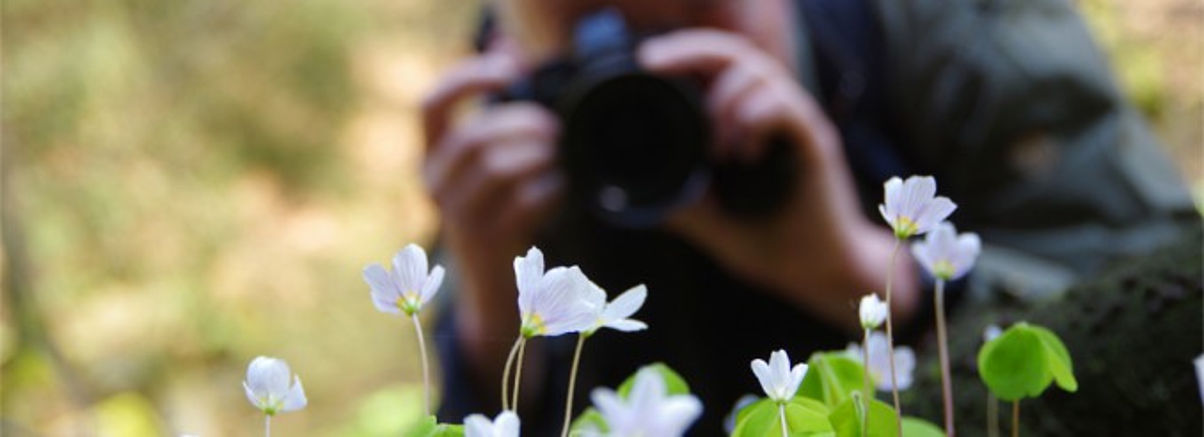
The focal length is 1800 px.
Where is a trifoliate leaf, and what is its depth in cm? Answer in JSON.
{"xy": [1025, 363], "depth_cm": 41.1}
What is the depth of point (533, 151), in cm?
89.5
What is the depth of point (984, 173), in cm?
100.2
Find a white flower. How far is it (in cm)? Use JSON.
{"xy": [553, 297], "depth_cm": 37.0}
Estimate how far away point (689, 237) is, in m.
0.933
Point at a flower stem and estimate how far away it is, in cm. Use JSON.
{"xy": [425, 365], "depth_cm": 39.1}
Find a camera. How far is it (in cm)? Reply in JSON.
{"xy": [641, 134], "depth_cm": 83.1}
